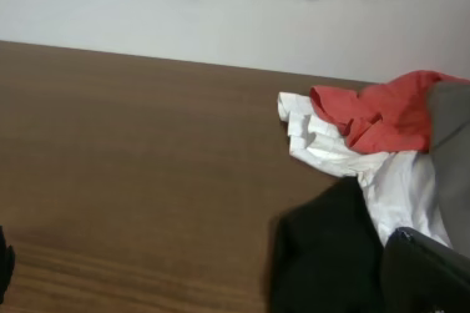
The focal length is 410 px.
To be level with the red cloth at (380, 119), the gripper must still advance 33.0 cm.
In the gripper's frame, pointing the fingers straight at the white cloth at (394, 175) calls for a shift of 18.3 cm to the right and 14.9 cm down.
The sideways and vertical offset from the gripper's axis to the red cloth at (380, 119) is 20.4 cm to the right and 13.6 cm down.
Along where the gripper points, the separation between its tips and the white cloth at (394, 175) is 24.1 cm.
